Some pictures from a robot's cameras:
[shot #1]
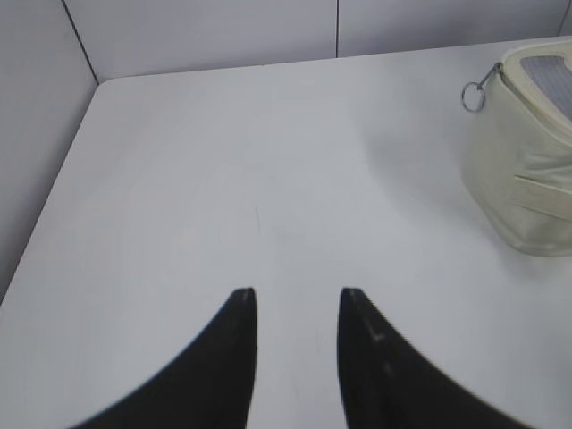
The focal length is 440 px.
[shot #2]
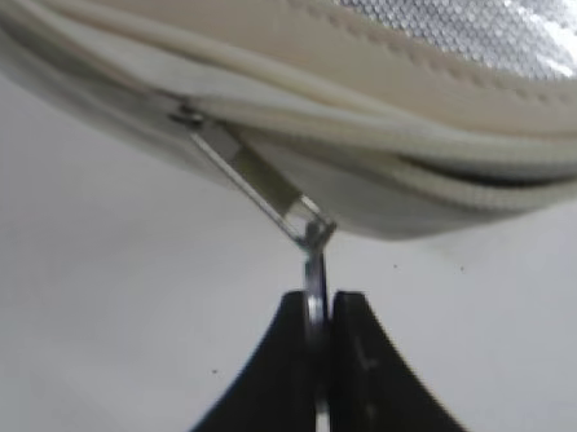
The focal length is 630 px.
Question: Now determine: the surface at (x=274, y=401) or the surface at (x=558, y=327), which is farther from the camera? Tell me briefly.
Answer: It would be the surface at (x=558, y=327).

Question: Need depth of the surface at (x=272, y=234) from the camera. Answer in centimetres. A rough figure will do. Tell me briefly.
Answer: I'd say 24 cm.

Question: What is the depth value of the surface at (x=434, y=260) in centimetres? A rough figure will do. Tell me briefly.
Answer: It's roughly 24 cm from the lens.

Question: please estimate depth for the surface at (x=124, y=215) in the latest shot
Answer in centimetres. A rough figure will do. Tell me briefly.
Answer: Close to 24 cm.

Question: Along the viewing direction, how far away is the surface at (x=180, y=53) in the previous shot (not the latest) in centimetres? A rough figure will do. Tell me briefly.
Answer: Its depth is about 70 cm.

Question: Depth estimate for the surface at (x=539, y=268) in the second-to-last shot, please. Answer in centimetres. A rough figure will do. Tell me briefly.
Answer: Close to 41 cm.

